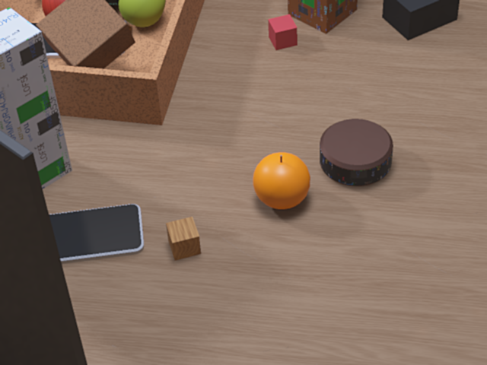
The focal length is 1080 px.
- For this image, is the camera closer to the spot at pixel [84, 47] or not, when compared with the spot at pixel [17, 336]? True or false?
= False.
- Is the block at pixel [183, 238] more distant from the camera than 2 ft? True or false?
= True.
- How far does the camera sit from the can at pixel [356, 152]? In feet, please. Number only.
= 4.1
